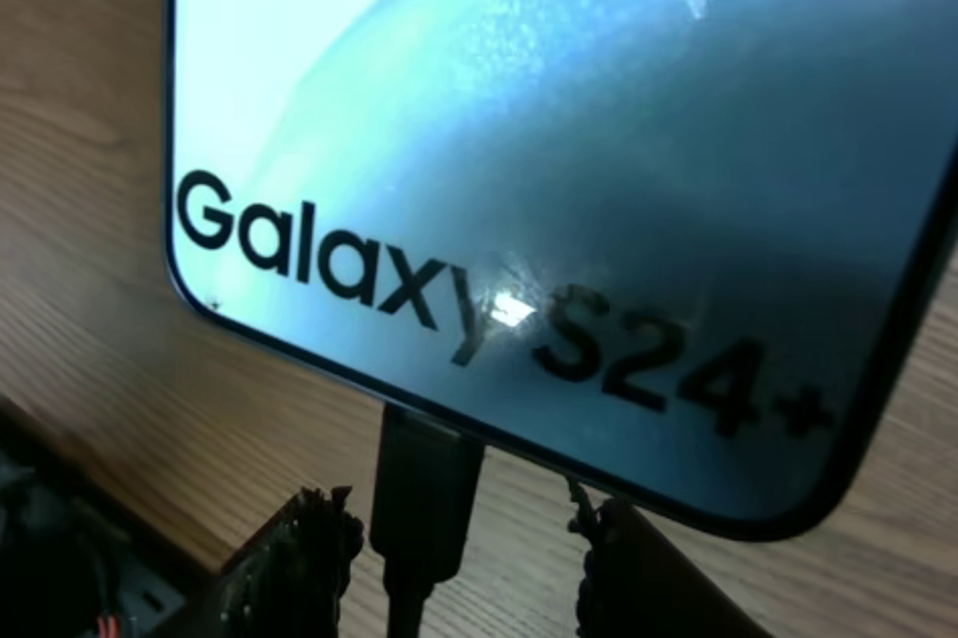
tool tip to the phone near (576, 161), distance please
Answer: 0.06 m.
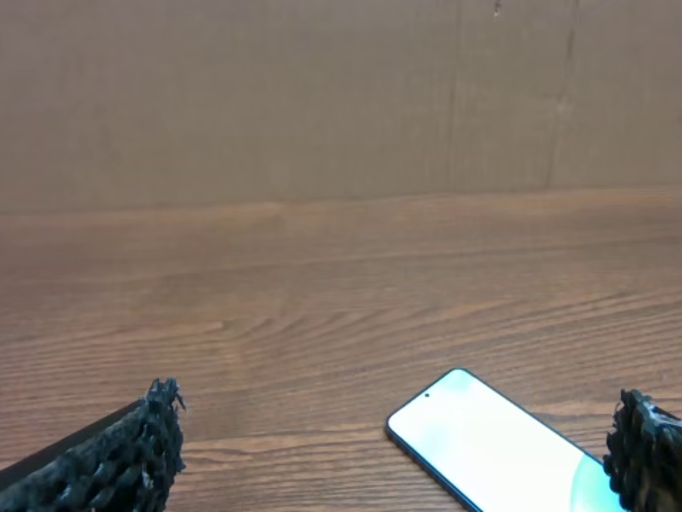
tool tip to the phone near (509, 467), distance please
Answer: 0.20 m.
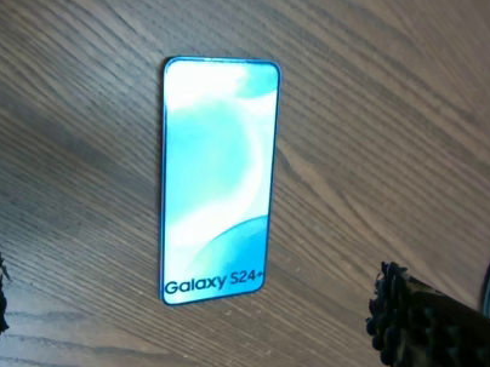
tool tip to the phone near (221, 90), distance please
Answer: 0.16 m.
